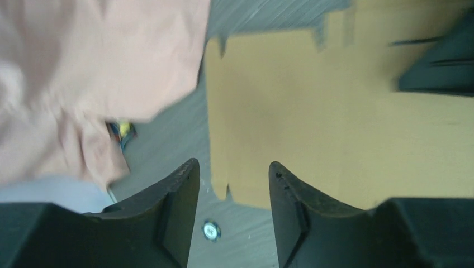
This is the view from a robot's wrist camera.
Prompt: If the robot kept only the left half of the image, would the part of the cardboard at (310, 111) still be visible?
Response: No.

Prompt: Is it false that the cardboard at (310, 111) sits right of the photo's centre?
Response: No.

